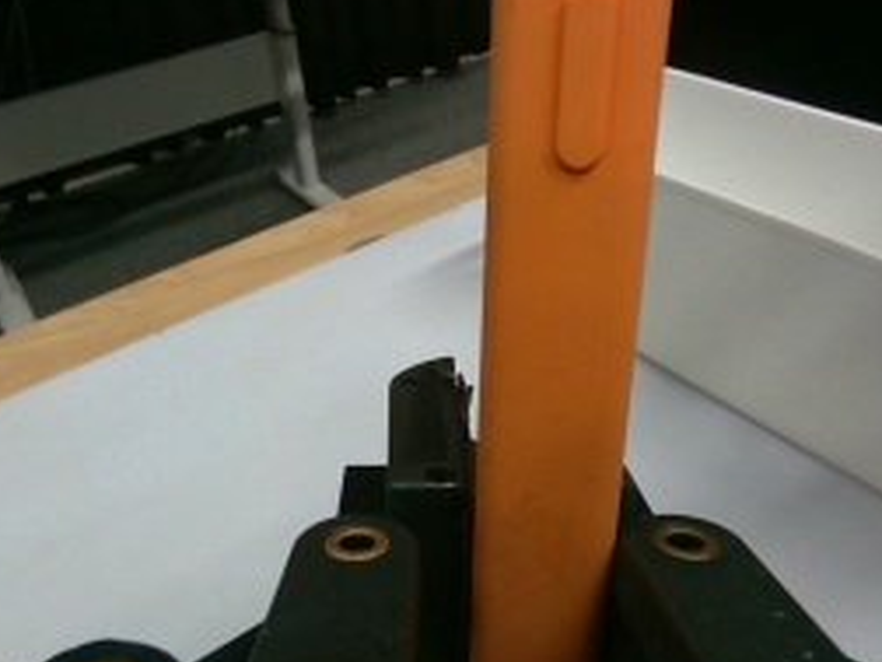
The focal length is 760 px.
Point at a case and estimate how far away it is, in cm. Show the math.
Location: (565, 383)
Edges: (481, 395), (628, 401)
Apparent size = √((628 - 481)² + (401 - 395)²) = 147 px
Actual size ≈ 1.4 cm
Depth = focal length × actual size / apparent size = 760 × 1.4 / 147 = 7.2 cm
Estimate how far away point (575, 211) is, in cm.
6.5
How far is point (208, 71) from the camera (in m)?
1.65
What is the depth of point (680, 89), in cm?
37.0
